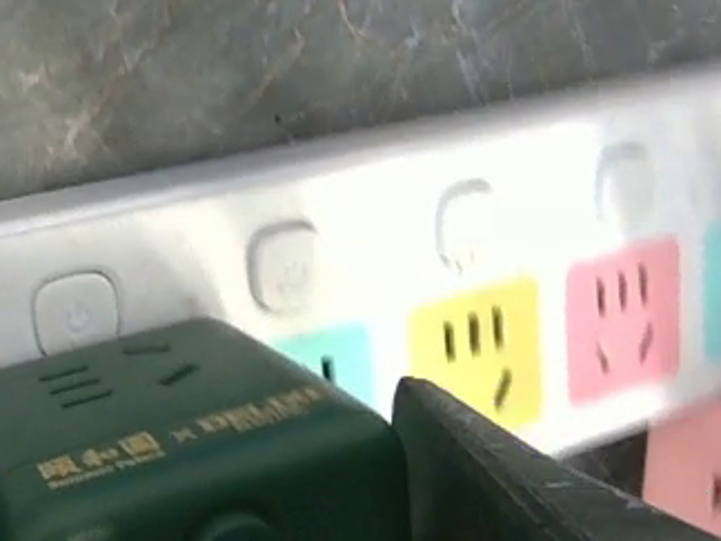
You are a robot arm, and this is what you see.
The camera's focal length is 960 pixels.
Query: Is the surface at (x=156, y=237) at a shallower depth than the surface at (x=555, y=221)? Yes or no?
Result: yes
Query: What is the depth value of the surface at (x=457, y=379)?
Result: 20.8 centimetres
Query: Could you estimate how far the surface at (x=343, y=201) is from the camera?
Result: 18.5 centimetres
